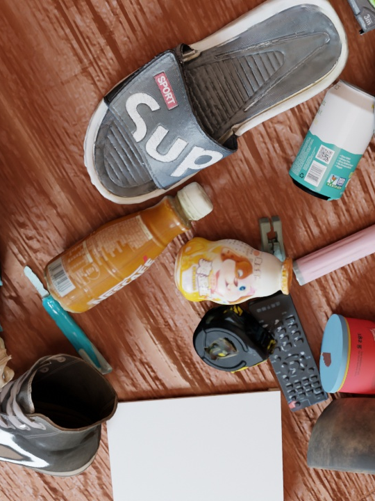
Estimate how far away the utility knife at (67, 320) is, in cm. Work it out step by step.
Opposite edges: (23, 270), (106, 373)
Actual span parallel to the image plane ≈ 13.4 cm
Span in pixels = √((106 − 23)² + (373 − 270)²) = 132 px
Focal length ≈ 640 px
Depth = focal length × actual span / span in pixels = 640 × 13.4 / 132 = 65.0 cm
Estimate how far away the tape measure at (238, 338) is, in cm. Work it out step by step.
Opposite edges: (192, 340), (274, 340)
Actual span parallel to the image plane ≈ 8.3 cm
Span in pixels = 274 − 192 = 82 px
Depth = focal length × actual span / span in pixels = 640 × 8.3 / 82 = 64.8 cm
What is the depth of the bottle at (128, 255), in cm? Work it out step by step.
Opposite edges: (52, 296), (206, 194)
Actual span parallel to the image plane ≈ 17.4 cm
Span in pixels = √((206 − 52)² + (296 − 194)²) = 185 px
Depth = focal length × actual span / span in pixels = 640 × 17.4 / 185 = 60.2 cm
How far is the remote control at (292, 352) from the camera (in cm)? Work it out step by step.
Opposite edges: (266, 297), (309, 406)
Actual span parallel to the image plane ≈ 12.6 cm
Span in pixels = √((309 − 266)² + (406 − 297)²) = 117 px
Depth = focal length × actual span / span in pixels = 640 × 12.6 / 117 = 68.9 cm
